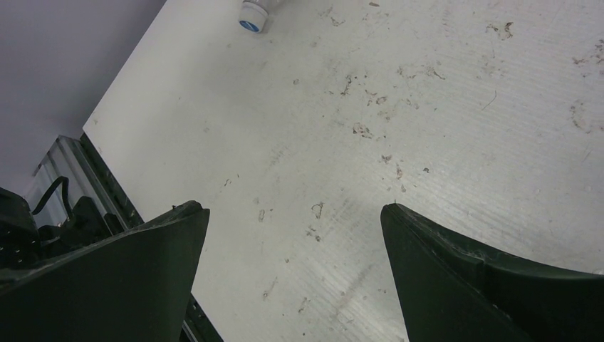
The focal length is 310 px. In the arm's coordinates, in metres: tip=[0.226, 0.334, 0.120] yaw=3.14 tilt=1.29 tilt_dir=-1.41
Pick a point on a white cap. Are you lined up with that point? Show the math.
White cap: pixel (252, 14)
Spot straight below the gripper: (366, 240)
Gap right in the picture ~ -0.106 m
Gap up in the picture ~ 0.265 m
Picture right, in the arm's axes = (cos(yaw), sin(yaw)) = (cos(3.14), sin(3.14)) = (-1.000, 0.002)
Picture up, in the arm's axes = (-sin(yaw), cos(yaw)) = (-0.002, -1.000)
Move = gap right * picture right + gap up * picture up = -0.106 * (-1.000, 0.002) + 0.265 * (-0.002, -1.000) = (0.105, -0.265) m
Target = tip + move = (0.226, 0.334) + (0.105, -0.265) = (0.331, 0.069) m
Distance to move = sqrt(0.105**2 + (-0.265)**2) = 0.285 m
Lined up (within 0.02 m)? 0.285 >= 0.02, so no
